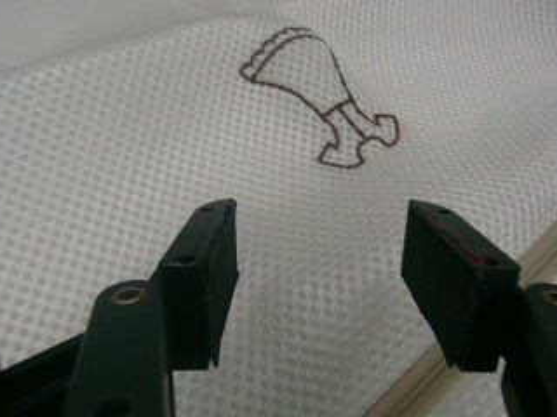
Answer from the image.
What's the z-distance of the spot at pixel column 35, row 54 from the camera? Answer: 187 millimeters
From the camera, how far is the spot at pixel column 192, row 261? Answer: 75 millimeters
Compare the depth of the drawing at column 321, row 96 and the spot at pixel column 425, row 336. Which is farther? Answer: the drawing at column 321, row 96
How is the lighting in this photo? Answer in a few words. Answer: Rather dim and soft
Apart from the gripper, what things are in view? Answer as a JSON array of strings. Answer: ["white mesh fabric", "brown stitched outline design", "beige zipper or trim strip"]
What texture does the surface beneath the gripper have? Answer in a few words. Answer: Mesh with small holes
